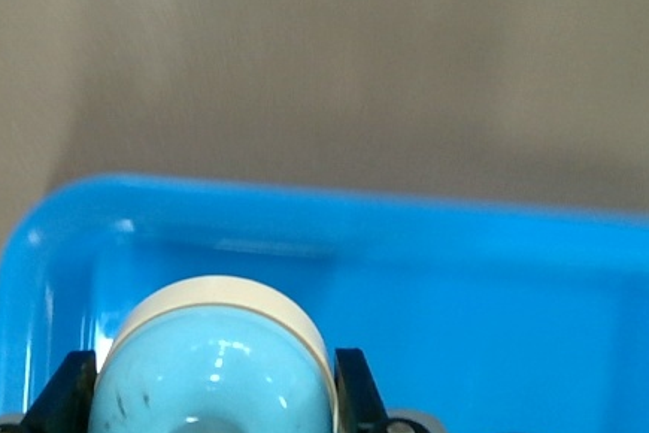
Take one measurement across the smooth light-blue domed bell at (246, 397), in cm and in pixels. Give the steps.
Physical size ≈ 5.6 cm
Edges: (94, 397), (336, 397)
Size in the image = 336 − 94 = 242 px
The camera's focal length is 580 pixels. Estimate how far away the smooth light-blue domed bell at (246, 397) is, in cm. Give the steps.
Depth = focal length × physical size / size in the image = 580 × 5.6 / 242 = 13.4 cm
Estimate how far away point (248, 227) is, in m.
0.175
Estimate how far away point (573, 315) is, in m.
0.214
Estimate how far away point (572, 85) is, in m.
0.210
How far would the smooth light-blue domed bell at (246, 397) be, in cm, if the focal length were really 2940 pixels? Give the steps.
Depth = focal length × physical size / size in the image = 2940 × 5.6 / 242 = 68.0 cm
